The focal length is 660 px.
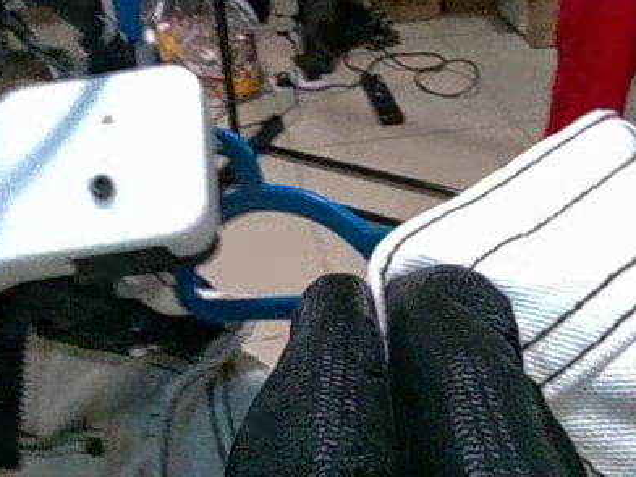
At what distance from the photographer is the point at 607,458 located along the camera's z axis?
10.1 cm

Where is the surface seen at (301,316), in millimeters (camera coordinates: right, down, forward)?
(-2, 10, 82)

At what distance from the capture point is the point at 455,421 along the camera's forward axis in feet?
0.202

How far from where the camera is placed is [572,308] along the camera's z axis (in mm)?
104

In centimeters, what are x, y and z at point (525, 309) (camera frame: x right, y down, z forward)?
(3.3, 1.1, 10.4)

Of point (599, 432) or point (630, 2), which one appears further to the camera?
point (630, 2)

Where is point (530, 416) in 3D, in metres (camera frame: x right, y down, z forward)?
(0.020, 0.017, 0.062)

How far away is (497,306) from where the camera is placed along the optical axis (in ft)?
0.278

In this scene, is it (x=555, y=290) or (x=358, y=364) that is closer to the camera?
(x=358, y=364)

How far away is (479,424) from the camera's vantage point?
0.198 ft

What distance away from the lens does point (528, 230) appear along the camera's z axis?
0.373ft

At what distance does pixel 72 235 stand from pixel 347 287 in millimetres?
87

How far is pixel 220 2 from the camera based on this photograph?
1.144 meters

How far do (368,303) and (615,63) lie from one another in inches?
39.37

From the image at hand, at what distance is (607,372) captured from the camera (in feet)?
0.331

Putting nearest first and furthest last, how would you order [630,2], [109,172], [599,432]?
[599,432] < [109,172] < [630,2]

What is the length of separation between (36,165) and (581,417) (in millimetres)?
131

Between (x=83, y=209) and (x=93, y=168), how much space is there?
0.010 metres

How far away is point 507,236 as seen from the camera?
0.112m

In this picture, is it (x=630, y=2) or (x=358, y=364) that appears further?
(x=630, y=2)

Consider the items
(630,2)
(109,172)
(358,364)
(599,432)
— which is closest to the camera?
(358,364)

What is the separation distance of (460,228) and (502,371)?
0.159 ft

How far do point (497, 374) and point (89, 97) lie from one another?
0.132 meters
